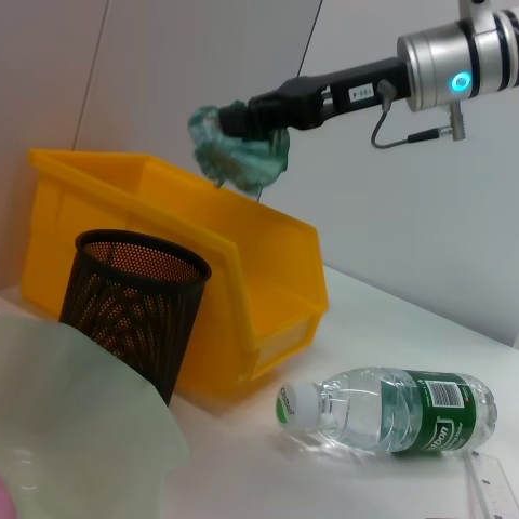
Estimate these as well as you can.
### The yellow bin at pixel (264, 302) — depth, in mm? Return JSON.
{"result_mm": 568}

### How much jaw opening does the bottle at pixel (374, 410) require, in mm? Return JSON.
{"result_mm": 57}

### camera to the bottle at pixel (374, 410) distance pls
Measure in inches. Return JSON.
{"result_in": 17.8}

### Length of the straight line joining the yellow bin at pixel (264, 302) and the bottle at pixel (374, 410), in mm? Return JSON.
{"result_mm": 159}

